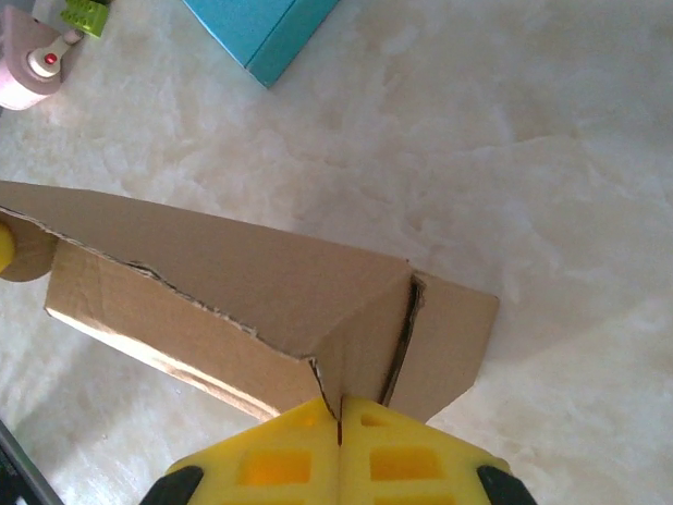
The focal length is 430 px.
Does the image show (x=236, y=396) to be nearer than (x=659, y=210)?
Yes

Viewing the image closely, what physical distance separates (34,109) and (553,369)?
593 millimetres

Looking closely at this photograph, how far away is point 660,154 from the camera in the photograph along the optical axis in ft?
0.693

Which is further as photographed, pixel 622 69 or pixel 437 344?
pixel 622 69

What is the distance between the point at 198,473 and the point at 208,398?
0.967 ft

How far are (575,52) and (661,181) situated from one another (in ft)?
0.273

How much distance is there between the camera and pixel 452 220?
0.844 feet

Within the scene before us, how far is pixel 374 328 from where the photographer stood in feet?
0.301

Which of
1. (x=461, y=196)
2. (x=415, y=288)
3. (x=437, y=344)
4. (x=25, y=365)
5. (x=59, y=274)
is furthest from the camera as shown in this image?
(x=25, y=365)

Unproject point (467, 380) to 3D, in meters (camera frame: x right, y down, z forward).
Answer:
(0.067, 0.065, 0.217)

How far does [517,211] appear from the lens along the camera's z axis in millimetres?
240

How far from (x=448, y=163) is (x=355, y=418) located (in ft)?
0.692

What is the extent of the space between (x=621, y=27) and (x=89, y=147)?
1.505ft

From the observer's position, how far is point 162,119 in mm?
390

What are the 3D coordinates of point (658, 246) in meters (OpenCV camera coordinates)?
(0.157, -0.003, 0.208)

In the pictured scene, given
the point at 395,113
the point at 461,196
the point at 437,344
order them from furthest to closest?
the point at 395,113 > the point at 461,196 > the point at 437,344

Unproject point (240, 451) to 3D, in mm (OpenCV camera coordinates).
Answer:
(-15, 32, 68)

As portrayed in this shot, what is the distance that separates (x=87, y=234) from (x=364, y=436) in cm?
9.1

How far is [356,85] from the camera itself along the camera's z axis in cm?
29.7

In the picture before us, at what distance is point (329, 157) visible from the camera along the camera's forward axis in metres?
0.302

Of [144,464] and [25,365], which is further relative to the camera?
[25,365]

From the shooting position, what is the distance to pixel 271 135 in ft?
1.076

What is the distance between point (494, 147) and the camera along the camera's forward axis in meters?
0.249
